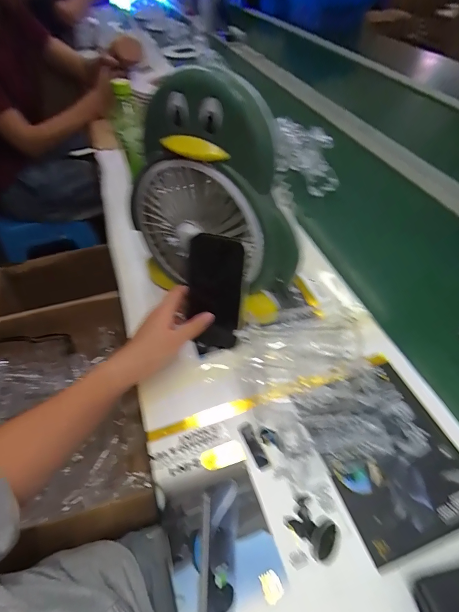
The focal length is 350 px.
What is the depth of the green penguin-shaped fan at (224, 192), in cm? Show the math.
Opposite edges: (200, 67), (243, 293)
True size ≈ 29.0 cm
Size in pixels = √((243 − 200)² + (293 − 67)²) = 230 px
Distance = focal length × true size / size in pixels = 350 × 29.0 / 230 = 44.1 cm
